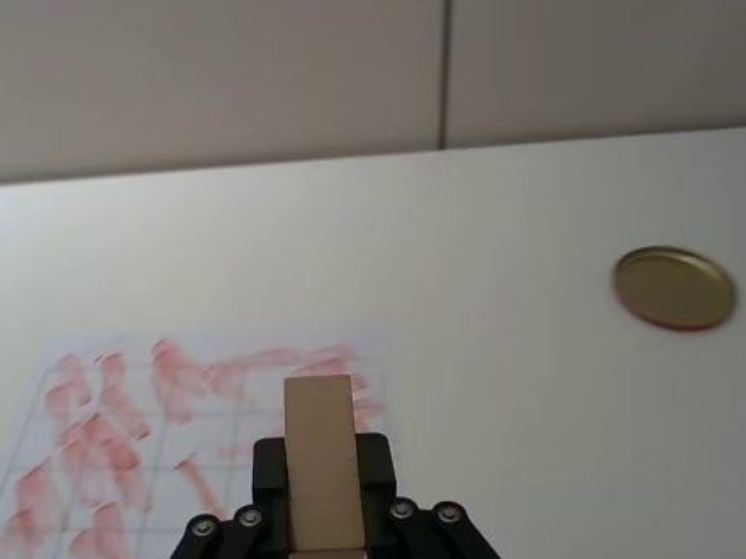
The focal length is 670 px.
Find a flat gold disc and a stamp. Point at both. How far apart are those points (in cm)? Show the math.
Flat gold disc: at (677, 290), depth ≈ 38.3 cm
Stamp: at (322, 471), depth ≈ 16.2 cm
Difference in the image plane ≈ 21.6 cm
Depth difference = 38.3 - 16.2 = 22.1 cm
Distance = √(difference in the image plane² + depth difference²) = √(21.6² + 22.1²) = 30.9 cm
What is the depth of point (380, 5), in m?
0.435
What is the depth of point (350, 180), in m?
0.491
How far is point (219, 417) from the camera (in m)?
0.358
